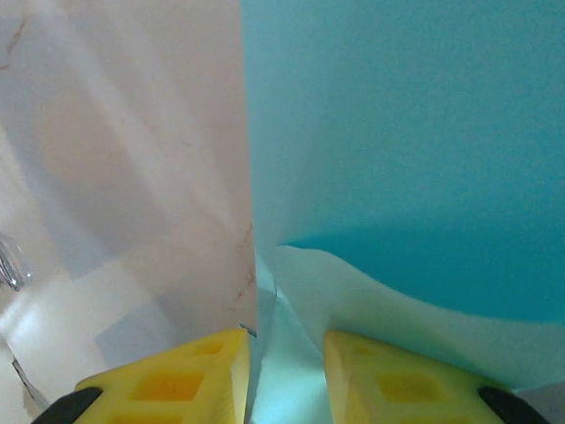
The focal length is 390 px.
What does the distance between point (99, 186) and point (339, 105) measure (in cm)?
10.6

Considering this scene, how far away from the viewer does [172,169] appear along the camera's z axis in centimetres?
10.4

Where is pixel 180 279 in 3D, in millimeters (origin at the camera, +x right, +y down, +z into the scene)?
(-34, 22, 128)

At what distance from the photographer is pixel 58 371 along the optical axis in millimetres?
395

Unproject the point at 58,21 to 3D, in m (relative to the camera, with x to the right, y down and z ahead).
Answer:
(-0.064, -0.054, 0.109)

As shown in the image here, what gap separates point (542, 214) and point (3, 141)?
0.222 metres

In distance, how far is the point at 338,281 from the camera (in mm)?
79

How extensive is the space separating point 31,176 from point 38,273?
10.7 cm

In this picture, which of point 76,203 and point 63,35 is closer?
point 63,35

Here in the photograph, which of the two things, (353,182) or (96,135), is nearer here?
(353,182)

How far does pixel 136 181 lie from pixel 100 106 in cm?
2.4

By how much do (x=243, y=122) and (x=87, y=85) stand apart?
0.063 meters

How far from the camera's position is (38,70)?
130 mm

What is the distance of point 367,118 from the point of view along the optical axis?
6.2 centimetres

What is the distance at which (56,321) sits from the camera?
0.289 meters

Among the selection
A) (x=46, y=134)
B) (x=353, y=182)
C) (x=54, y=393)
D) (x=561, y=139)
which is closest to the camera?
(x=561, y=139)

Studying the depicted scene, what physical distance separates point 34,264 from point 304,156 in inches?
10.04

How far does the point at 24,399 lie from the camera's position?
64.6 cm

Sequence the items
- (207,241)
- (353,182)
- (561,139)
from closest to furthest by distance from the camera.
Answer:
1. (561,139)
2. (353,182)
3. (207,241)

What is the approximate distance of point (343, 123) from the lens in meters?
0.065

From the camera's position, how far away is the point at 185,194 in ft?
0.345

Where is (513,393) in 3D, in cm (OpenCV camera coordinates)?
(3.9, 3.1, 6.5)

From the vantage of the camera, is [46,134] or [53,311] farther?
[53,311]
